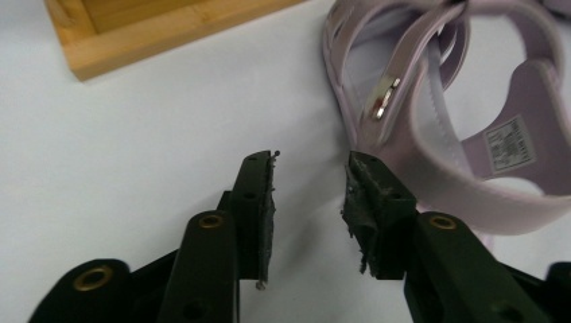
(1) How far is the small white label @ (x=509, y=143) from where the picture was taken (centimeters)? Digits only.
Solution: 12.1
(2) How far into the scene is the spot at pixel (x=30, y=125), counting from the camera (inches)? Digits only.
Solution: 5.9
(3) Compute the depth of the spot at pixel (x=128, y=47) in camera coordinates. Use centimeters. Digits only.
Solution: 16.7
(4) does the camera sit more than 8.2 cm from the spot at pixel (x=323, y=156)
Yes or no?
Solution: yes
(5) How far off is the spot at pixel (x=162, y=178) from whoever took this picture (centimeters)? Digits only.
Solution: 14.0
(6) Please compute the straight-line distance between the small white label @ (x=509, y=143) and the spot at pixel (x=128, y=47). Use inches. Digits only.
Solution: 7.8
